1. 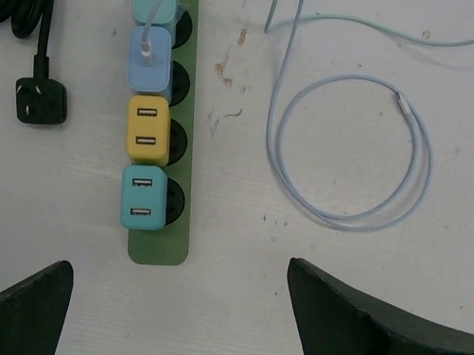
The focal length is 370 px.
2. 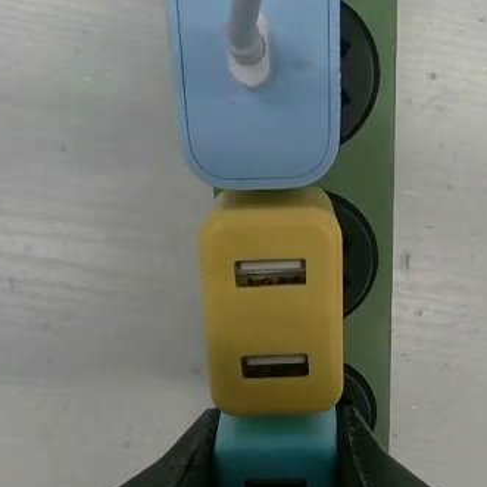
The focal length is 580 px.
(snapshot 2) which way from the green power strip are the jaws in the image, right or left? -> left
